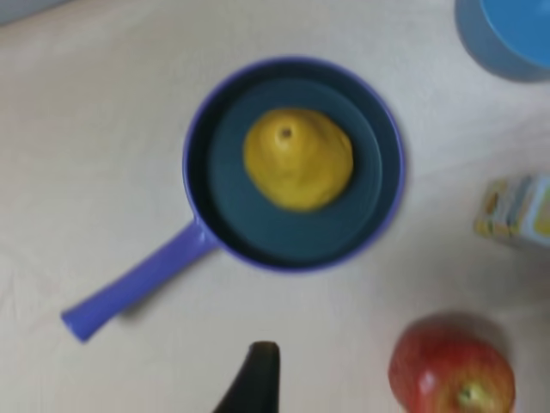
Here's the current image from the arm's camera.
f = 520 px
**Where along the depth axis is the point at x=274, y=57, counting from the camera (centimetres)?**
Approximately 37.6 cm.

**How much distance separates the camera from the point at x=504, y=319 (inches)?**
I'd estimate 15.3 in.

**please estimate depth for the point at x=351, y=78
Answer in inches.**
That's 14.2 in.

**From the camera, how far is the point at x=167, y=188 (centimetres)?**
37.2 cm or so.

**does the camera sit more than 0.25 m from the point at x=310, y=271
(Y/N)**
Y

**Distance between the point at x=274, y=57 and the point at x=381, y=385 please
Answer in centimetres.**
roughly 25.1 cm

